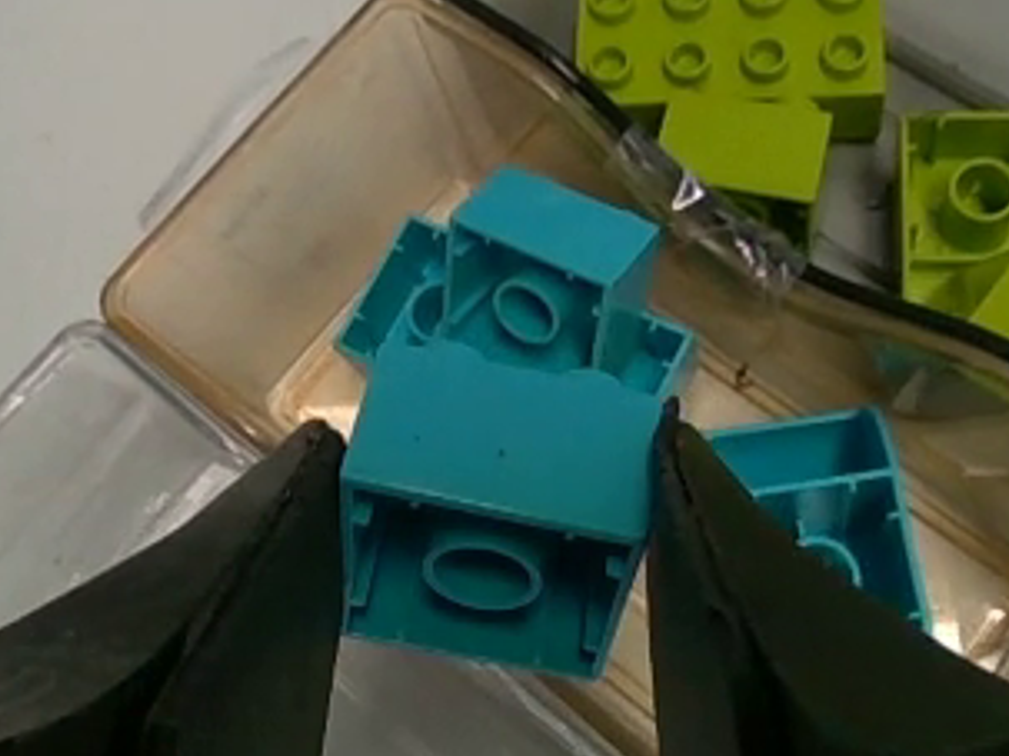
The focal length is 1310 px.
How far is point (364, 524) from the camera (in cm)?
13.7
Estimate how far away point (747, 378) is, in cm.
26.4
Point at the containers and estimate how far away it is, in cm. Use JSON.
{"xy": [171, 251], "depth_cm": 22.6}
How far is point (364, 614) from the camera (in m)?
0.14
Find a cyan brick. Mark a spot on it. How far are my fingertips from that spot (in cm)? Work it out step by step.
Where the fingertips would meet: at (498, 455), depth ≈ 14.9 cm
Cyan brick: at (481, 494), depth ≈ 13.1 cm
Forward = object depth - fingertip depth = 13.1 - 14.9 = -1.8 cm
Right of the fingertips ≈ -0.1 cm
Down from the fingertips ≈ 0.2 cm
Straight-line distance = √(forward² + right² + down²) = √((-1.8)² + (-0.1)² + 0.2²) = 1.8 cm
